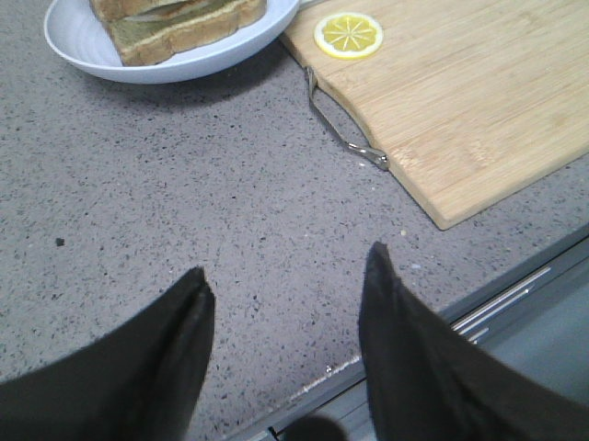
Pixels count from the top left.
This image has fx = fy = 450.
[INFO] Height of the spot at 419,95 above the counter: 17 mm
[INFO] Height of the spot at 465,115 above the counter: 16 mm
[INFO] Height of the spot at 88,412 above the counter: 203 mm
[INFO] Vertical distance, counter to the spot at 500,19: 18 mm
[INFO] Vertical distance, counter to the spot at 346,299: 0 mm
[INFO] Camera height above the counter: 268 mm
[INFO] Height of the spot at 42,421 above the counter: 206 mm
